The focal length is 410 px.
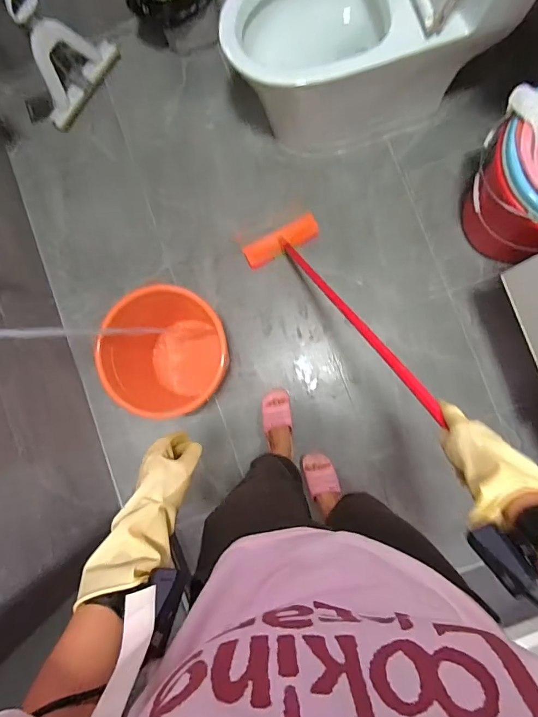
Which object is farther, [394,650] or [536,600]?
[536,600]

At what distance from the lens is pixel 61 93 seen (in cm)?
130.8

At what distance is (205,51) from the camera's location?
1375mm

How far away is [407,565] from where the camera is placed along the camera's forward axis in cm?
41.5

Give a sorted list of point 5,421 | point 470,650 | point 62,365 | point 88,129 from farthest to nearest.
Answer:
point 88,129
point 62,365
point 5,421
point 470,650

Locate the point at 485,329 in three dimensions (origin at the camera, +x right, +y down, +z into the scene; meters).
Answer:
(0.674, -0.091, 1.279)

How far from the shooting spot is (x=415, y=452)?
4.171ft

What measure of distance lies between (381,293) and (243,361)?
0.494m

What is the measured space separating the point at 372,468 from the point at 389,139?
1066 mm

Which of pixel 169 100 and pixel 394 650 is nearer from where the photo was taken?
pixel 394 650

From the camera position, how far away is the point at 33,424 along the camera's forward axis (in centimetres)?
103.9

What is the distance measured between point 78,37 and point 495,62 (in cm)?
129.3

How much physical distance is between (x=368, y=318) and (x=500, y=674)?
1177 mm

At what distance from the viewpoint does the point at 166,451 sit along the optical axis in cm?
53.5

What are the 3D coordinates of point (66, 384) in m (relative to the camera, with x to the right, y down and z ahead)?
(-0.605, 0.077, 1.226)

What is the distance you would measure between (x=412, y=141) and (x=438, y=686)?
1467 millimetres

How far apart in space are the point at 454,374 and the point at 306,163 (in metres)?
0.805

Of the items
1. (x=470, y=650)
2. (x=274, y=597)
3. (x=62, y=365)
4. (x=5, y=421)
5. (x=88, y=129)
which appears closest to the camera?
(x=470, y=650)

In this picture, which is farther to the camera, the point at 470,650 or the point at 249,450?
the point at 249,450

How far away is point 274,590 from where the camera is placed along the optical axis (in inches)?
14.61

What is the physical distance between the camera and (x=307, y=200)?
128.0 cm

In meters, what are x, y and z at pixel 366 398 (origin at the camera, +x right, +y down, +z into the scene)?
(0.312, 0.126, 1.307)

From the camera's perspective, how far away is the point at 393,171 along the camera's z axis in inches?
52.23
